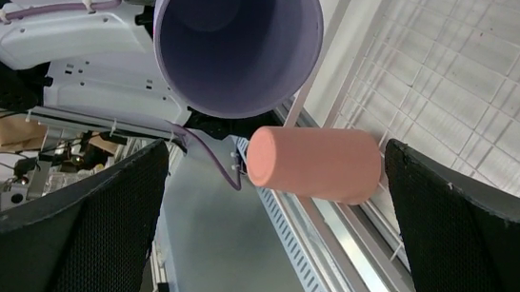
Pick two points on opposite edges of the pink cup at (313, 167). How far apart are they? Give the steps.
True size: about 7.2 cm
Edge pixels: (312, 197), (315, 129)
Size in pixels = sqrt((315 - 312)^2 + (197 - 129)^2) = 68 px
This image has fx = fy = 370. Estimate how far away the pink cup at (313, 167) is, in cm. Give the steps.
Distance from the camera = focal length * true size / size in pixels = 370 * 7.2 / 68 = 39.2 cm
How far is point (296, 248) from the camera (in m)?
0.52
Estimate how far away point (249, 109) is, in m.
0.18
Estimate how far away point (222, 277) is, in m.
0.66
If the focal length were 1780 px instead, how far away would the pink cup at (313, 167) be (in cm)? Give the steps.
Distance from the camera = focal length * true size / size in pixels = 1780 * 7.2 / 68 = 188.5 cm
